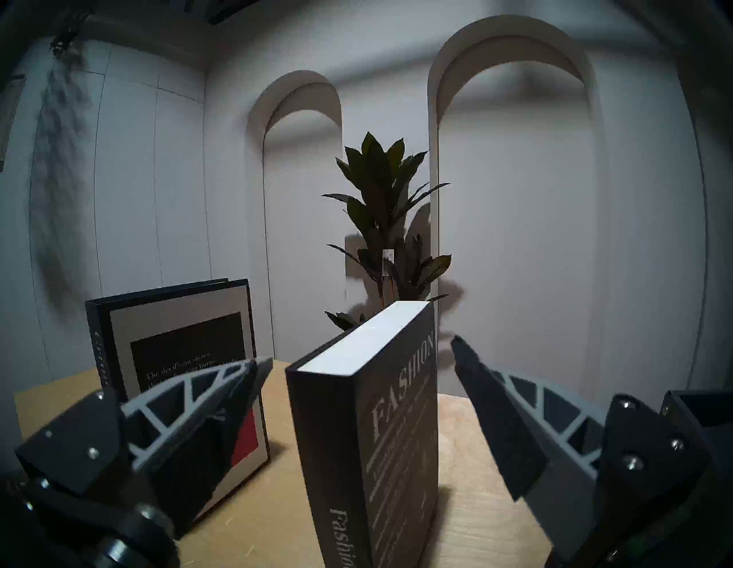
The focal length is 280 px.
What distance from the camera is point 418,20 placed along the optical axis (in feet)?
4.050

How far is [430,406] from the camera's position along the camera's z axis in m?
0.252

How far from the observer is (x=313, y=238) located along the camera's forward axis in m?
1.898

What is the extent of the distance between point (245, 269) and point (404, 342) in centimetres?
200.7

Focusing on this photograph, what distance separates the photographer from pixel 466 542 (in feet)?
0.801

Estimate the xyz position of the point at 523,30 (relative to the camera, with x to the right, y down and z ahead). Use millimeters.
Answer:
(823, -1307, 1117)

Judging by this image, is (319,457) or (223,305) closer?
(319,457)

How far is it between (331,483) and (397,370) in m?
0.070

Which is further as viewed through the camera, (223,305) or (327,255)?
(327,255)

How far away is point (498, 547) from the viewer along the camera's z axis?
0.755 ft

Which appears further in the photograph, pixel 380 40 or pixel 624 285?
pixel 380 40

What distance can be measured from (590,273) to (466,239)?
2.067 feet

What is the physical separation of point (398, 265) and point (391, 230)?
20.4cm

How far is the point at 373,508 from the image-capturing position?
0.131 m

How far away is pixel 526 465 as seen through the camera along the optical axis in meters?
0.065

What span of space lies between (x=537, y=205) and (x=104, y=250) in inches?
94.95

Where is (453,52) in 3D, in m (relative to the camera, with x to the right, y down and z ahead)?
(0.485, -1.240, 1.299)

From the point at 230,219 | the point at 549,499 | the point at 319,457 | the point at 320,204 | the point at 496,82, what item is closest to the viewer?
the point at 549,499

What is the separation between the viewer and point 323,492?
12.6 cm

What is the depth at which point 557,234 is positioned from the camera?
1281 mm

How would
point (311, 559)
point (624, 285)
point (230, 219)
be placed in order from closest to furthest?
point (311, 559) < point (624, 285) < point (230, 219)

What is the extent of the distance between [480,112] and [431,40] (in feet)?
1.479

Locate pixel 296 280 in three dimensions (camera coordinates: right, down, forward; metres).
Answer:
(-0.485, -0.030, 2.017)
